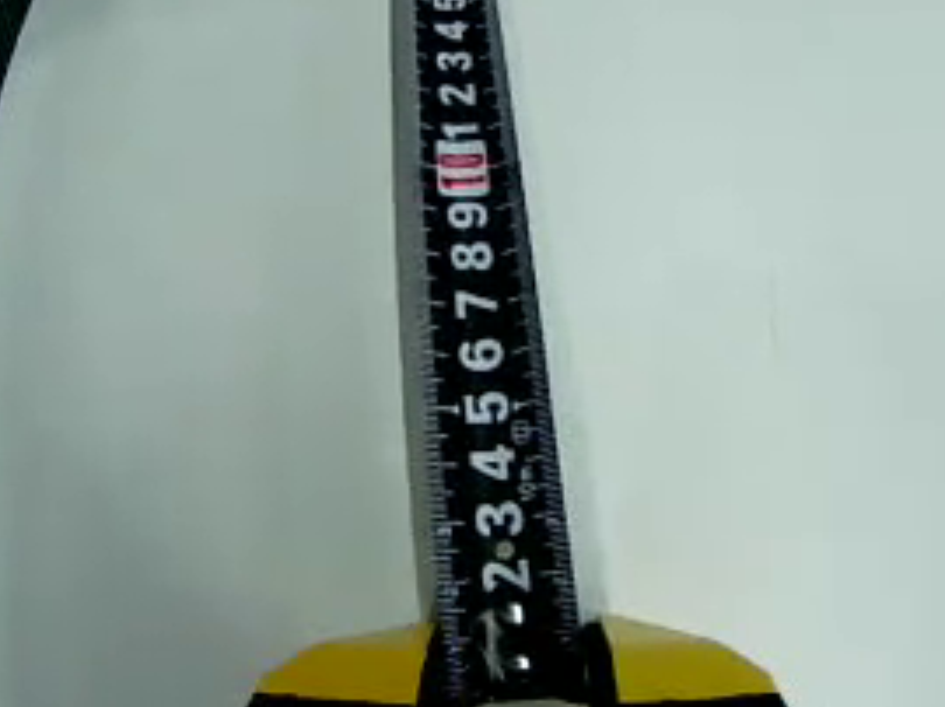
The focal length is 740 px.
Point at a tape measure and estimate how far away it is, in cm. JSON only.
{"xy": [491, 495], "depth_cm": 12.4}
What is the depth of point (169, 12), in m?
0.192
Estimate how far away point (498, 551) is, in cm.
12.0
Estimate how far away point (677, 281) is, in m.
0.153
